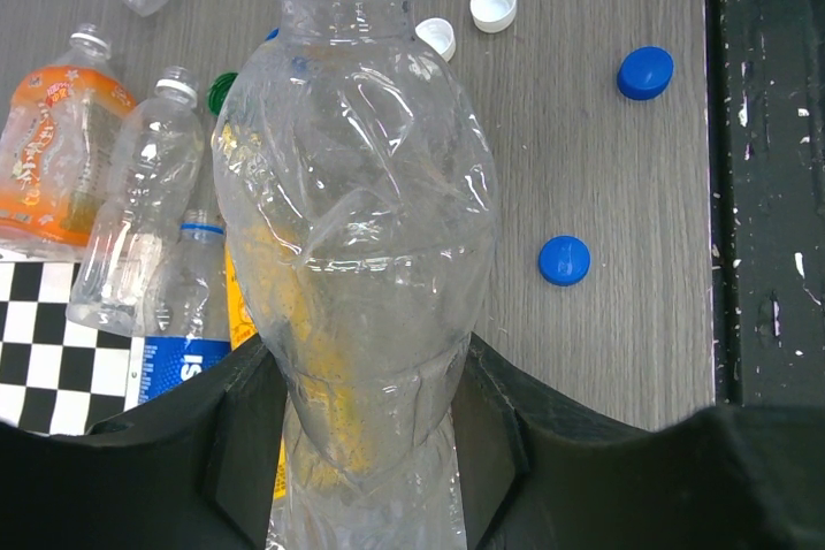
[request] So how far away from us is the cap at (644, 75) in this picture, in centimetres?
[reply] Approx. 30.2 centimetres
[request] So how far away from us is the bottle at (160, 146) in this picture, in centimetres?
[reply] Approx. 36.8 centimetres
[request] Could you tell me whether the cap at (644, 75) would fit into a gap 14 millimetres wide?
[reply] No
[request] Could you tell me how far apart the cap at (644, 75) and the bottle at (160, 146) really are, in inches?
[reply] Approx. 13.1 inches
